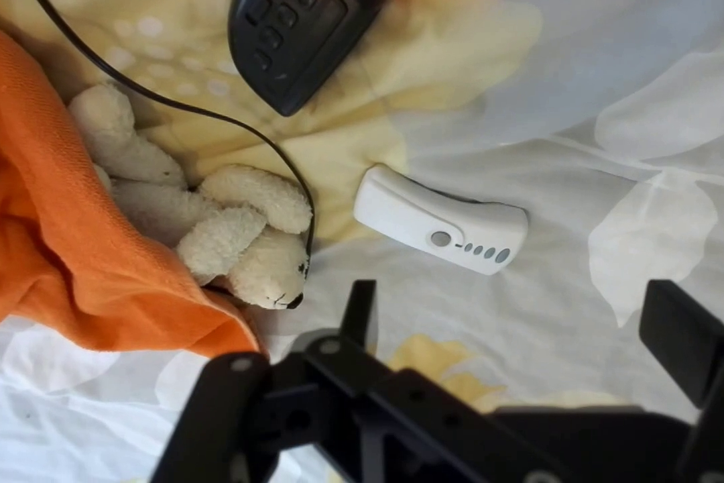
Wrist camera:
Query: Which side of the orange cloth at (77, 276) do I nudge, right or left, so it ends up farther from the middle of the image?
Result: right
Query: With columns numbered from the left edge, is the column shift that would bring the pale plush toy to the centre negative or positive?
Result: positive
Query: To grab the large round grey button at (440, 239) from the side while staying clear of the pale plush toy, approach from its left or right side, camera's view?
Result: right
